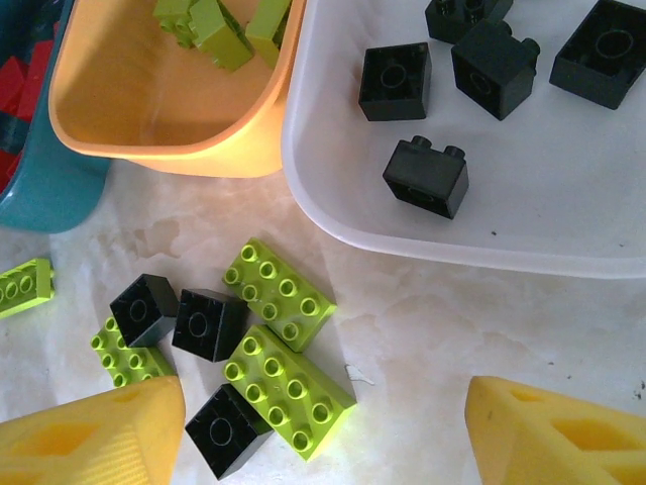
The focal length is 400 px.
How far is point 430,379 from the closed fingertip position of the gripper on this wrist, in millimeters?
108

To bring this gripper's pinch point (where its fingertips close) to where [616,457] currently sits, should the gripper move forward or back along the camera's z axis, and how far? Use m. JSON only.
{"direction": "back", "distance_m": 0.034}

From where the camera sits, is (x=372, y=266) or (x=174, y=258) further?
(x=174, y=258)

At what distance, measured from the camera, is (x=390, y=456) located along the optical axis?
0.608 feet

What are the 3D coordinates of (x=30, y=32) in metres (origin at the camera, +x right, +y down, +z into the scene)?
(-0.268, -0.196, 0.361)

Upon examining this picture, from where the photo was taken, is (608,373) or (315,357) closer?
(608,373)

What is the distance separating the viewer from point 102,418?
0.229 ft

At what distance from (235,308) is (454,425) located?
12.1cm

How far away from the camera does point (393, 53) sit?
20.1 centimetres

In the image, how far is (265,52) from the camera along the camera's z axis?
0.765 feet

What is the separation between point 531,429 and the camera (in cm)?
6.7

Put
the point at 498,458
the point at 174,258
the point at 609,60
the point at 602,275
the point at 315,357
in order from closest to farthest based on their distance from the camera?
the point at 498,458
the point at 602,275
the point at 609,60
the point at 315,357
the point at 174,258

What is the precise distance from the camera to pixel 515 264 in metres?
0.123

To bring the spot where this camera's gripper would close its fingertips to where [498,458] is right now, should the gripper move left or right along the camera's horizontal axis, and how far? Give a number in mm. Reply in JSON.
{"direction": "right", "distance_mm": 34}

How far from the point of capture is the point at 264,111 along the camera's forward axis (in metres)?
0.172

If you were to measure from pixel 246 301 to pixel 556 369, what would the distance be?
5.92 inches

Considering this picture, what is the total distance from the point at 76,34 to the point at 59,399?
0.239m

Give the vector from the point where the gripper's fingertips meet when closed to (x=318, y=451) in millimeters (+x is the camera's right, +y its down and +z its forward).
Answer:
(-3, 61, 94)

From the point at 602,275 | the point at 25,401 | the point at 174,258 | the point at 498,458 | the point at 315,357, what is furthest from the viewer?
the point at 25,401

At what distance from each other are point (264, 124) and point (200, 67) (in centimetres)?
13.5

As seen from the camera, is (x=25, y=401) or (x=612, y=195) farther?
(x=25, y=401)

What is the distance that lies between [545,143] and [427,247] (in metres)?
0.098

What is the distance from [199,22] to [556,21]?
20.0cm

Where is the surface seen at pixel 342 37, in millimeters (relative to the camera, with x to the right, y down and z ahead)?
(10, -104, 196)

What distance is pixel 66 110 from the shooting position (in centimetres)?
23.4

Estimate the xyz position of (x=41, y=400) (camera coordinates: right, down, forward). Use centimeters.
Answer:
(-19.8, 10.8, 27.7)

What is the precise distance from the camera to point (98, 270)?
28.2cm
